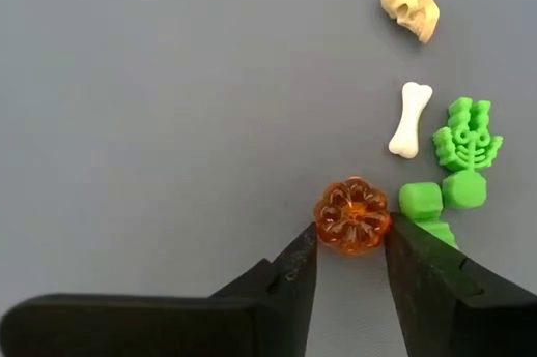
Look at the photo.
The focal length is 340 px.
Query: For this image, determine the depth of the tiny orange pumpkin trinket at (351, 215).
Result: Looking through the camera, the tiny orange pumpkin trinket at (351, 215) is about 9.8 cm away.
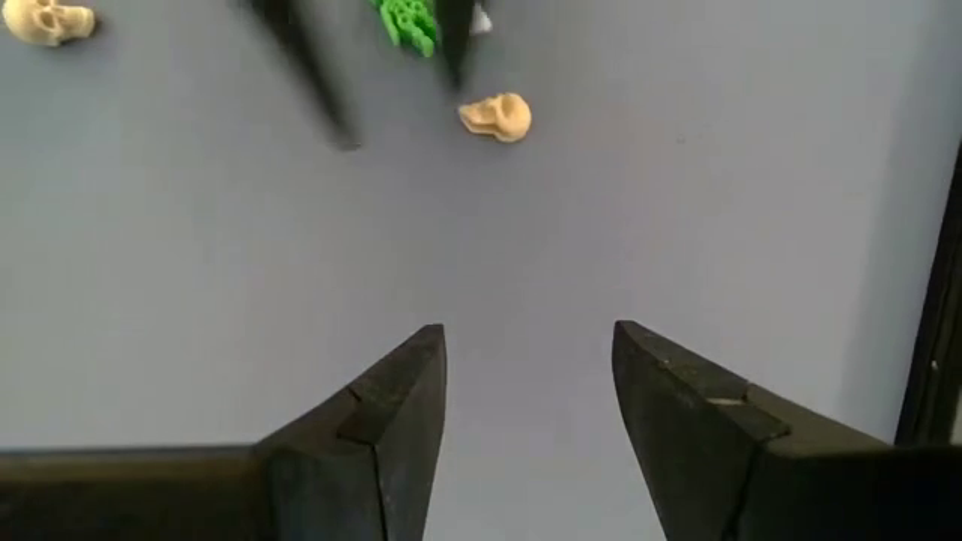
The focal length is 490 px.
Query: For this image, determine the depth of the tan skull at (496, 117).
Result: Looking through the camera, the tan skull at (496, 117) is about 16.9 cm away.
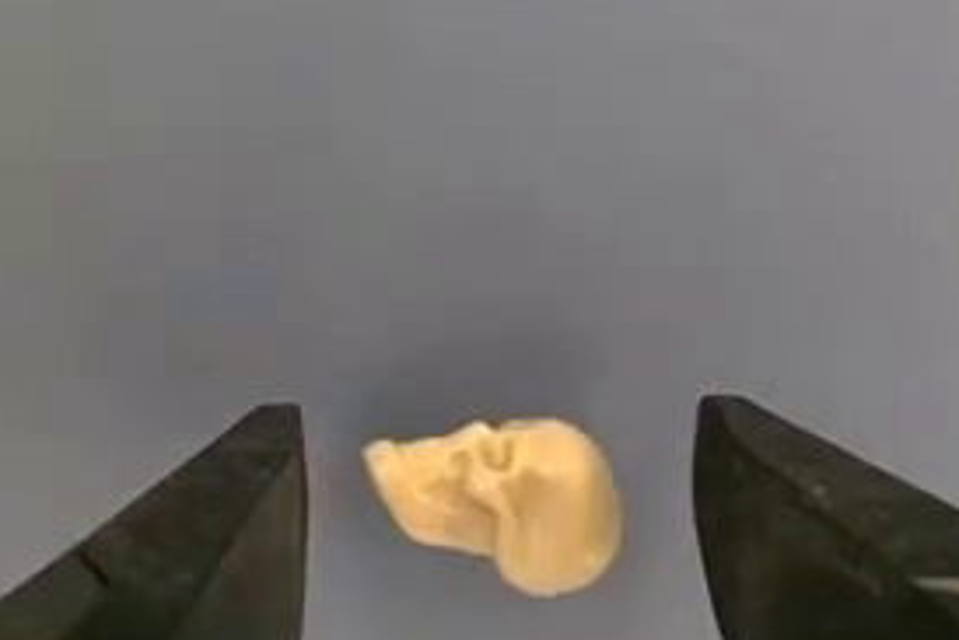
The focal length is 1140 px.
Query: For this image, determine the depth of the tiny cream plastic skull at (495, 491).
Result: Looking through the camera, the tiny cream plastic skull at (495, 491) is about 10.7 cm away.
